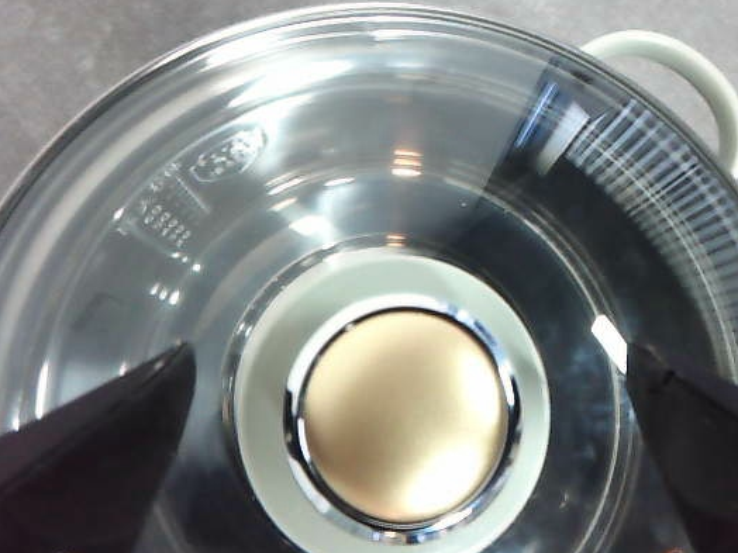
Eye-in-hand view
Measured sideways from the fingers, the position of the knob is 3 mm to the left.
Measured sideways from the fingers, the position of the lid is 14 mm to the left.
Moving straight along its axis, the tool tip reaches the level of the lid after 107 mm.
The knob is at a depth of 129 mm.
